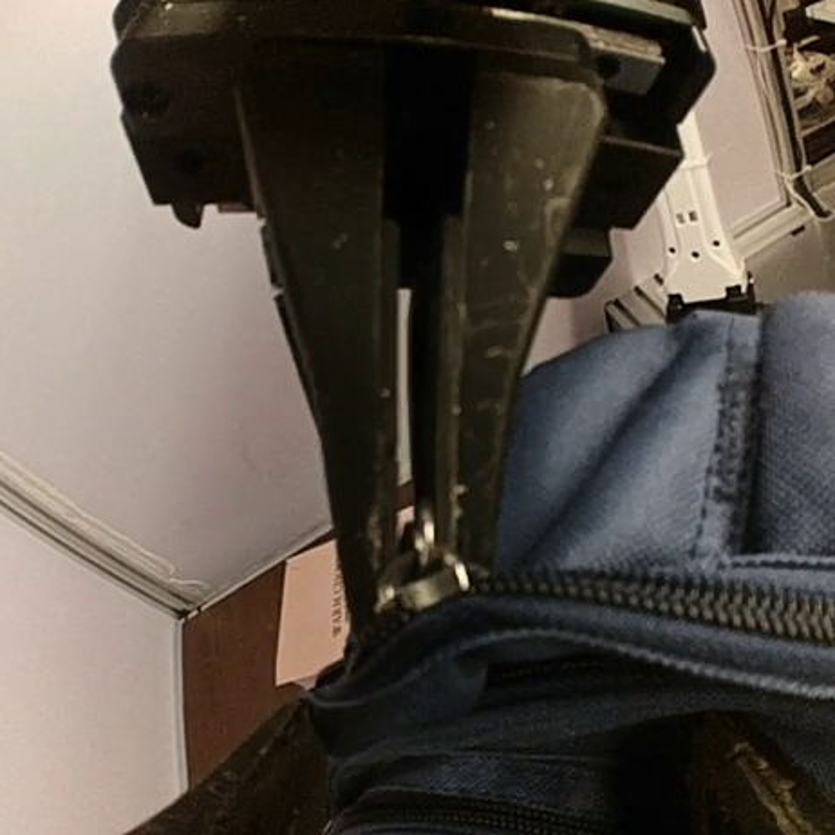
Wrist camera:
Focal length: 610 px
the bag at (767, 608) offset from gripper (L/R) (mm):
28 right
